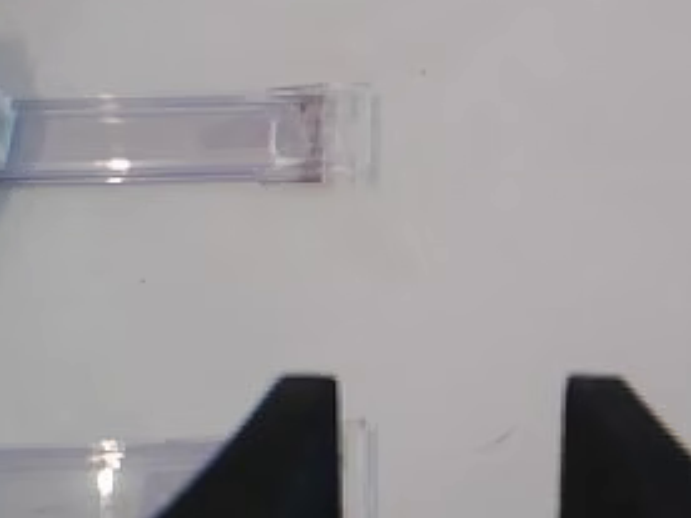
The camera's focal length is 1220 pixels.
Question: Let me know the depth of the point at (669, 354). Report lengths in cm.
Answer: Approx. 32.9 cm.

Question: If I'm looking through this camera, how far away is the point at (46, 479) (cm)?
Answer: Approx. 31.4 cm.

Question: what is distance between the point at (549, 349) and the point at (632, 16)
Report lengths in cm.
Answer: Approx. 13.6 cm.

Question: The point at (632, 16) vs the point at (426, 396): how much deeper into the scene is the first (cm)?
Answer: Approx. 8.1 cm.

